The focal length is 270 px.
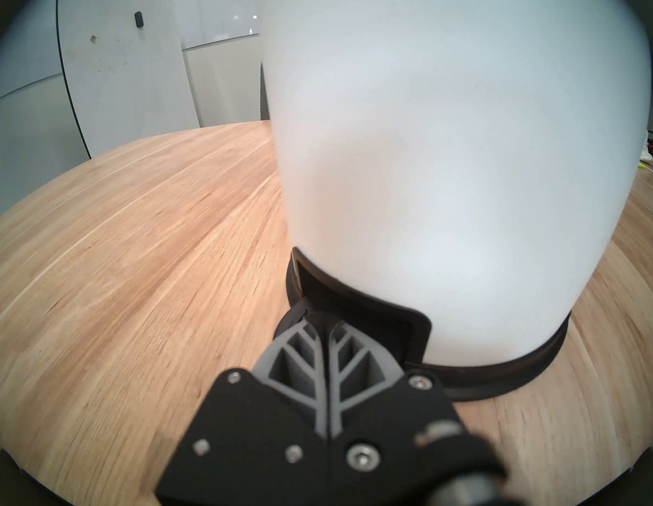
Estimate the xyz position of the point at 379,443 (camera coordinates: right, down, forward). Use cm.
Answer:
(1.1, 3.9, 5.1)

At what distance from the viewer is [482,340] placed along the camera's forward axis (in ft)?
0.300

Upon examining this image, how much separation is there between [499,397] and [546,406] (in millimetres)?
23

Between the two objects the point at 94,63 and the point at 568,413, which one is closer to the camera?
the point at 568,413

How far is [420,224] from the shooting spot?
7.1cm

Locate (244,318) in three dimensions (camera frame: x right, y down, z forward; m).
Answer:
(-0.049, 0.039, 0.156)

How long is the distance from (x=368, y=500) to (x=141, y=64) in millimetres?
2653

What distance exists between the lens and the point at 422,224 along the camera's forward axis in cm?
7.1

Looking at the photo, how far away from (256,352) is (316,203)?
8.9cm

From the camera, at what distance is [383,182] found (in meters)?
0.070

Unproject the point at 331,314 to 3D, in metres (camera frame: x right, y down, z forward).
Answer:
(0.002, 0.026, 0.109)

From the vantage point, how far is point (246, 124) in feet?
2.355

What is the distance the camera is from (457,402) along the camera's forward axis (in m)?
0.107

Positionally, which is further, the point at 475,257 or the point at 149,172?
the point at 149,172

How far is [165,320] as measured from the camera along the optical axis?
0.157 m

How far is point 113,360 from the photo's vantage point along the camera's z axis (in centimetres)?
13.3

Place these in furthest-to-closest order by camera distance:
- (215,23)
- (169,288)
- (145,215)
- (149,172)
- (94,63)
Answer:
(215,23) → (94,63) → (149,172) → (145,215) → (169,288)

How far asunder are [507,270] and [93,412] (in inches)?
7.48

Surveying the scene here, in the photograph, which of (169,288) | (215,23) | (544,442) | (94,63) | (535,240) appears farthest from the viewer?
(215,23)

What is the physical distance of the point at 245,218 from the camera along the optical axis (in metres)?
0.257

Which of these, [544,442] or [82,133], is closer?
[544,442]

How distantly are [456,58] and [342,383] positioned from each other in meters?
0.085

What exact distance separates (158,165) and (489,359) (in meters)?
0.558
